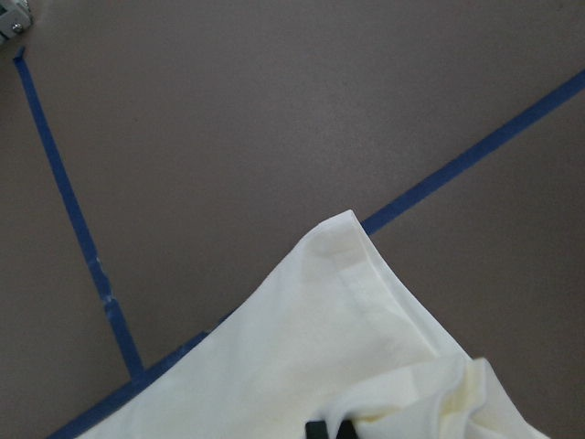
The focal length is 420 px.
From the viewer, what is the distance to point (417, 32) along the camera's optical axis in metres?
0.307

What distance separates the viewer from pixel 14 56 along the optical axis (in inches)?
16.37

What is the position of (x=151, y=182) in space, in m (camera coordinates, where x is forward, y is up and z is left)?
(0.311, 0.026, 0.105)

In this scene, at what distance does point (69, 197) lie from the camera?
1.070 feet

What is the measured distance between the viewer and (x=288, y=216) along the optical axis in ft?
0.886

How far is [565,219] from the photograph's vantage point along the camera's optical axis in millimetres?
230

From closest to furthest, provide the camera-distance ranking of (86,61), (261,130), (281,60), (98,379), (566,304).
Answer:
(566,304)
(98,379)
(261,130)
(281,60)
(86,61)

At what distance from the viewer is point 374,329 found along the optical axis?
22.6 cm

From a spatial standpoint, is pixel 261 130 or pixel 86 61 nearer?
pixel 261 130

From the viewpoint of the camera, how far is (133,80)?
0.361m

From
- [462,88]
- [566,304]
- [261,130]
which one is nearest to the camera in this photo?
[566,304]

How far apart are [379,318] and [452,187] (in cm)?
9.1

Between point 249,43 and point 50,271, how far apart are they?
0.230m

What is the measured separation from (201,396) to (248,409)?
3.0 centimetres

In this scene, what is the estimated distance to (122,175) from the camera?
321 mm

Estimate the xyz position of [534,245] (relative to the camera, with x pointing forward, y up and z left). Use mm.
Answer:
(229, -15, -131)

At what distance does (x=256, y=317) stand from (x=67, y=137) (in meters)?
0.235

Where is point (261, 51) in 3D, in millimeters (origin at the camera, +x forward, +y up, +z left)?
(337, 133, 25)

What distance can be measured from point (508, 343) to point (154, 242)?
222mm

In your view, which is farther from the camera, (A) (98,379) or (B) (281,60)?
(B) (281,60)

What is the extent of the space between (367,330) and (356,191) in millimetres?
87

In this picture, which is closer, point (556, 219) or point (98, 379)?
point (556, 219)

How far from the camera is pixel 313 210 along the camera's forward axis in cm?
26.6
